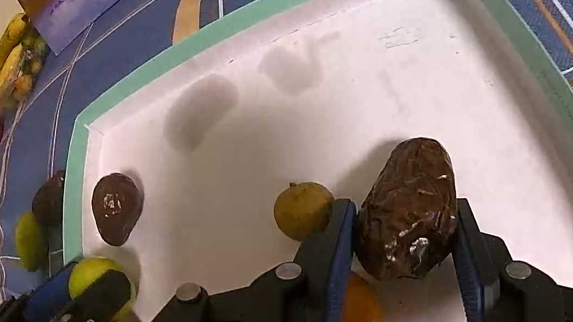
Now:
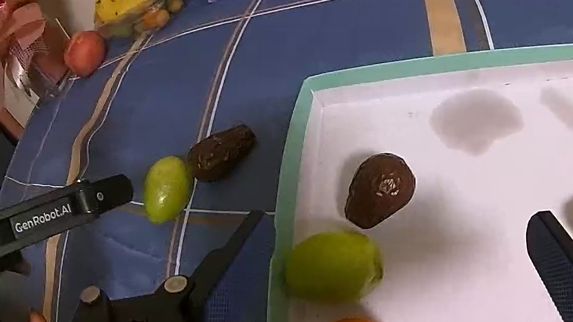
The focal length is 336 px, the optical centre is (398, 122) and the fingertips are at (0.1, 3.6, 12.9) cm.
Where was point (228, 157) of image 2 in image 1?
[54, 202]
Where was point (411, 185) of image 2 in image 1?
[138, 197]
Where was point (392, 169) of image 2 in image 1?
[111, 189]
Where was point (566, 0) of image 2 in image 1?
out of view
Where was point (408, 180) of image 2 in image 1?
[131, 195]
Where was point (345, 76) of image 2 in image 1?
[100, 105]
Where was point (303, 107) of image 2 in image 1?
[78, 144]
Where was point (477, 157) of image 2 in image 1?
[193, 153]
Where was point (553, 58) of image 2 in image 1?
[274, 11]
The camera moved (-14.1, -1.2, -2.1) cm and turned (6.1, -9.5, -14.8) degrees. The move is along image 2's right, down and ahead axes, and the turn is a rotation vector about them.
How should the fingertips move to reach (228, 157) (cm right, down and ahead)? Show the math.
In image 1: (54, 202)
Lens distortion: too large to triangulate
Depth ≈ 21.7 cm
Right of the camera ≈ -12.1 cm
Down from the camera ≈ 2.5 cm
From the fingertips = (right, down, depth) - fingertips = (-12.1, 2.5, 21.7) - (0.1, 3.6, 12.9) = (-12.2, -1.1, 8.8) cm
Between the fingers? no
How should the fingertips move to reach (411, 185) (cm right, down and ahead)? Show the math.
In image 1: (138, 197)
Lens distortion: too large to triangulate
Depth ≈ 17.5 cm
Right of the camera = (x - centre x) × depth / focal length = (411 - 398) × 17.5 / 336 = 0.7 cm
Down from the camera = (y - centre y) × depth / focal length = (185 - 122) × 17.5 / 336 = 3.3 cm
From the fingertips = (right, down, depth) - fingertips = (0.7, 3.3, 17.5) - (0.1, 3.6, 12.9) = (0.6, -0.3, 4.6) cm
Between the fingers? no
